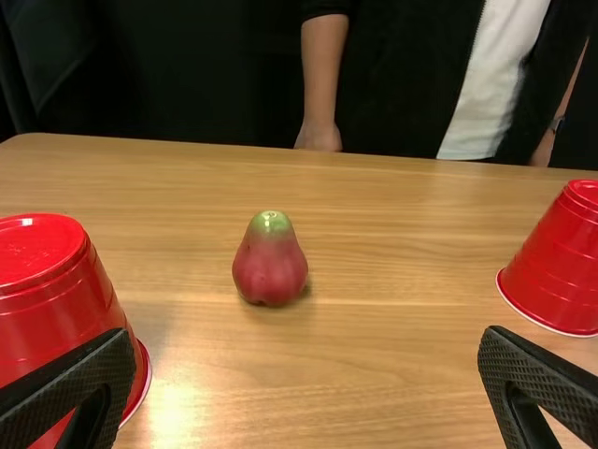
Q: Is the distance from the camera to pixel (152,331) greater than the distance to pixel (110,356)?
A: Yep
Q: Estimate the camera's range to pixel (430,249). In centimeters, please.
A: 41
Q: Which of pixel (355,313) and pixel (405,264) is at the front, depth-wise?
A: pixel (355,313)
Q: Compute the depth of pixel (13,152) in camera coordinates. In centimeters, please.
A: 50
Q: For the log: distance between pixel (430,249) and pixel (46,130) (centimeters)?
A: 68
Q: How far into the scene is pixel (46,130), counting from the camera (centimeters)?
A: 65
